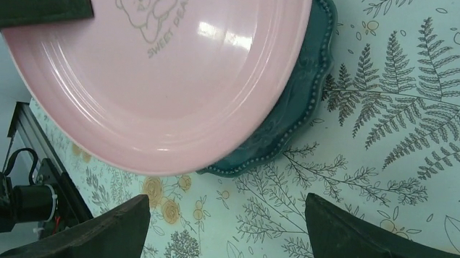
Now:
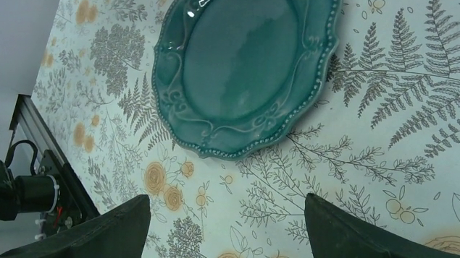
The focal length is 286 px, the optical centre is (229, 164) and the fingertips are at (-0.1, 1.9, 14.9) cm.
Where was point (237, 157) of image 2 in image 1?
[233, 174]
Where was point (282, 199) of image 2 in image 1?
[278, 215]
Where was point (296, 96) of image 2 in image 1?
[292, 115]
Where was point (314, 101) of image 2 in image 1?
[310, 120]
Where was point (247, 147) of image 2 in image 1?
[243, 164]
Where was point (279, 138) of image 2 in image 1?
[275, 156]
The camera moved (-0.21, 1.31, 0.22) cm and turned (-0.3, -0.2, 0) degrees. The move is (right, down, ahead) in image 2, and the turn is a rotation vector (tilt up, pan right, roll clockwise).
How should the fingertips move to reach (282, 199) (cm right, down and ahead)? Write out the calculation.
Same point in image 1: (278, 215)
Lens distortion: small, but there's too little parallax to triangulate reliably
Depth by eye ≈ 23.9 cm
Right of the camera = (x - centre x) * depth / focal length = (282 - 229) * 23.9 / 286 = 4.4 cm
Down from the camera = (y - centre y) * depth / focal length = (199 - 164) * 23.9 / 286 = 2.9 cm
From the fingertips = (right, down, depth) - fingertips = (4.4, 2.9, 23.9) - (-0.1, 1.9, 14.9) = (4.5, 1.0, 9.0) cm
If I closed now, would that point be between the fingertips? no
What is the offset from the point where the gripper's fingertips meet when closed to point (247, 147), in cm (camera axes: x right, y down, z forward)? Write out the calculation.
Same point in image 1: (243, 164)
Lens distortion: small
Without the rotation = (243, 164) rotated by (0.3, 0.2, 0) degrees = (244, 163)
Parallax in y = 163 - 147 = 16 px
Pixels from centre = 163 - 164 = -1 px
Depth = (focal length * move down - pixels from centre * move ahead) / parallax = (286 * 1.31 - (-1) * 0.22) / 16 = (374.66 - (-0.22)) / 16 = 374.88 / 16 = 23.4 cm
Right of the camera = (x - centre x) * depth / focal length = (247 - 229) * 23.4 / 286 = 1.5 cm
Down from the camera = (y - centre y) * depth / focal length = (147 - 164) * 23.4 / 286 = -1.4 cm
From the fingertips = (right, down, depth) - fingertips = (1.5, -1.4, 23.4) - (-0.1, 1.9, 14.9) = (1.6, -3.3, 8.5) cm
If I closed now, would that point be between the fingertips? no
